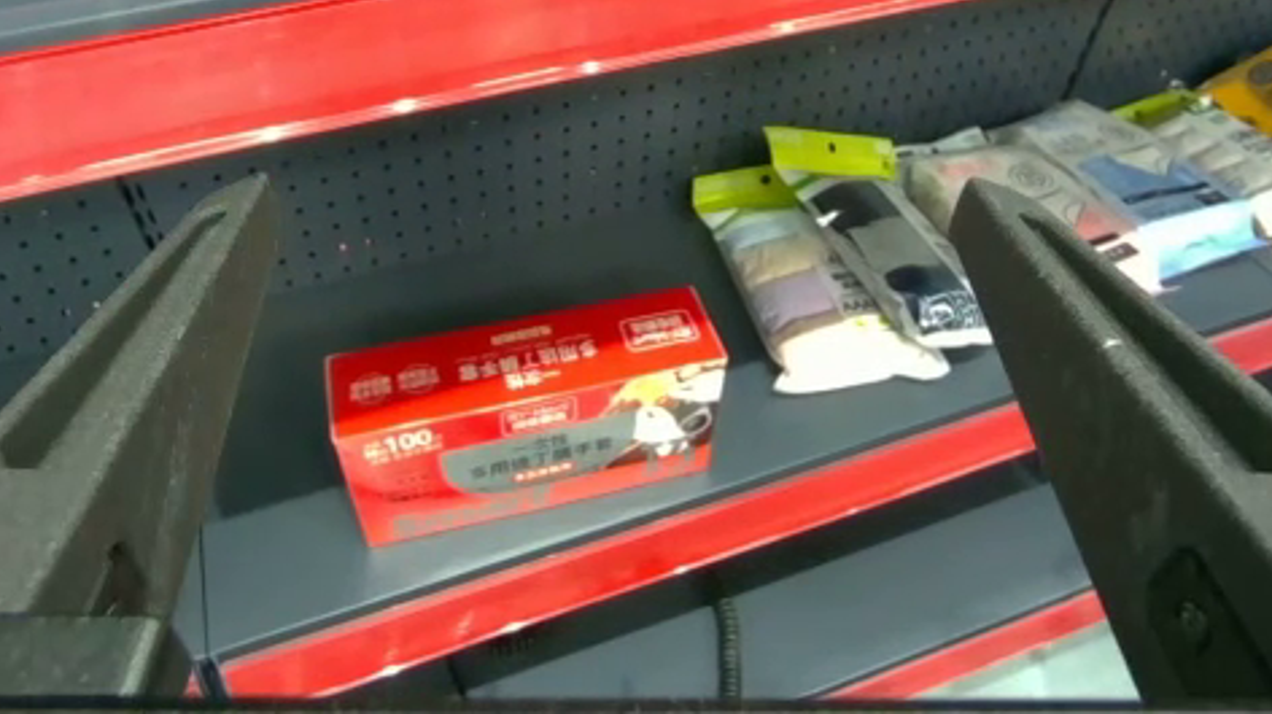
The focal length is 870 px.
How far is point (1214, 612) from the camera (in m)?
0.08
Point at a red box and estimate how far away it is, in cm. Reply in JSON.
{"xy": [505, 418], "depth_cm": 50.1}
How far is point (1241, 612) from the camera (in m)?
0.07
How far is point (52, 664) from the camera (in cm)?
6.2
